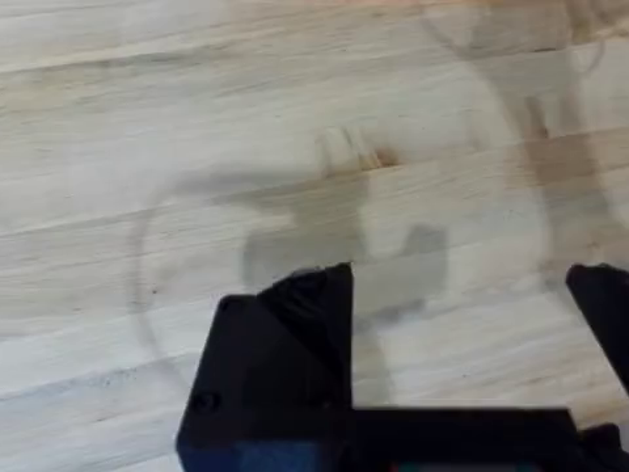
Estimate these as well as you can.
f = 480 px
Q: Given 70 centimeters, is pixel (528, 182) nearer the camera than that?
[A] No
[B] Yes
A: [B] Yes
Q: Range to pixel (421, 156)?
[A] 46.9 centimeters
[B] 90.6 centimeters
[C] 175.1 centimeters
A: [A] 46.9 centimeters
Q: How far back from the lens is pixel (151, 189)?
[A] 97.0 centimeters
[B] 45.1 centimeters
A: [B] 45.1 centimeters
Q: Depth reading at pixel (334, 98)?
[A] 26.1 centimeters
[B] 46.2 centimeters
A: [B] 46.2 centimeters
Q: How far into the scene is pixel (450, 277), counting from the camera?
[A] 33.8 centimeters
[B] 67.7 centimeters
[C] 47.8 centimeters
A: [C] 47.8 centimeters
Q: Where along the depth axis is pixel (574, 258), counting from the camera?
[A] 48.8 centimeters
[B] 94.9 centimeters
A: [A] 48.8 centimeters
